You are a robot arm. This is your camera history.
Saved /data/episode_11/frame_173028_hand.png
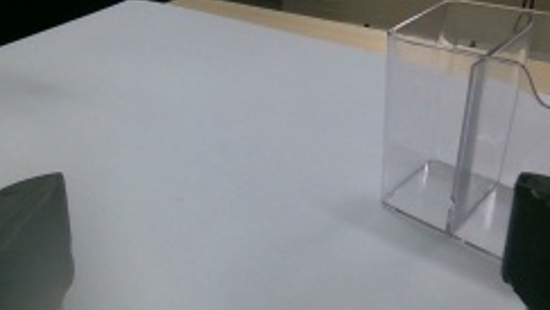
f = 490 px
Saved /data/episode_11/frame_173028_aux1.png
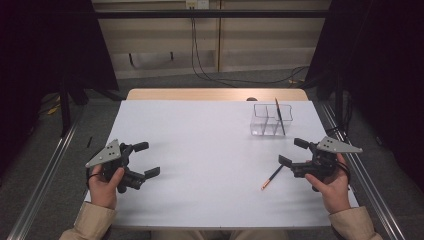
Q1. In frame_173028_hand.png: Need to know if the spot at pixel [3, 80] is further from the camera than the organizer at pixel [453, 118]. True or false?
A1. true

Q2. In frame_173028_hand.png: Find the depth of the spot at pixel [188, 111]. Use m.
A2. about 0.394 m

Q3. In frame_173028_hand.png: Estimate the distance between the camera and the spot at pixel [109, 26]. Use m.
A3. about 0.601 m

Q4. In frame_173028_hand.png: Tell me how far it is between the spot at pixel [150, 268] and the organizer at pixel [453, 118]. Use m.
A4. about 0.166 m

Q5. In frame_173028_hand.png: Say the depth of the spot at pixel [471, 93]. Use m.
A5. about 0.212 m

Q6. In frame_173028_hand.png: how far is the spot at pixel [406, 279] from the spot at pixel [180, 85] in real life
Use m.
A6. about 0.279 m

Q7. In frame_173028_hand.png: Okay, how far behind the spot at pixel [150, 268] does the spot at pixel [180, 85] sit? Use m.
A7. about 0.185 m

